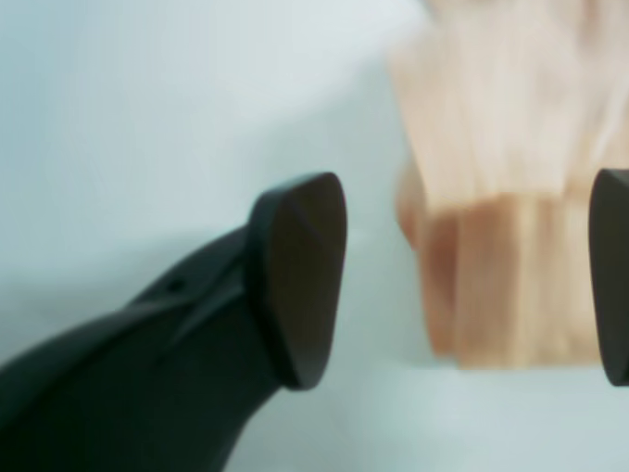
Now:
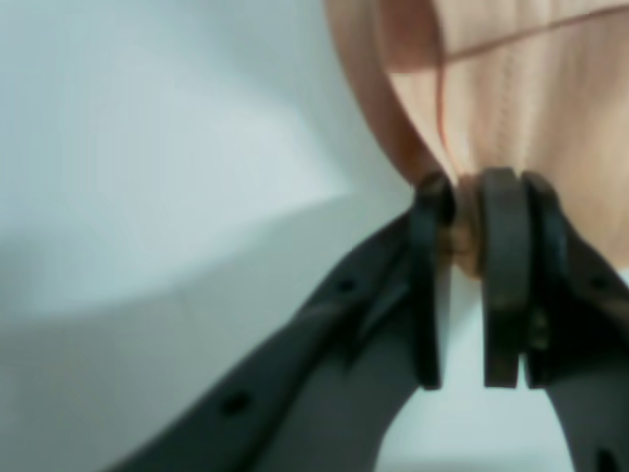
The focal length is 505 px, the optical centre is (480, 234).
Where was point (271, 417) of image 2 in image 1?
on the gripper
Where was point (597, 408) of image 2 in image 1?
on the gripper
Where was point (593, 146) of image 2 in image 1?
out of view
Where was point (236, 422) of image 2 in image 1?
on the gripper
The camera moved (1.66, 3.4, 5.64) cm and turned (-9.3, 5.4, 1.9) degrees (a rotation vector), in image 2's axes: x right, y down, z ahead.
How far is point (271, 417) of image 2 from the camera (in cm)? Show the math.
Match in image 1: it moves with the camera, so can't triangulate
Depth by eye ~ 6.0 cm
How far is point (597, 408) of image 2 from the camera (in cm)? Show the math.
Match in image 1: it moves with the camera, so can't triangulate
Depth by eye ~ 8.0 cm
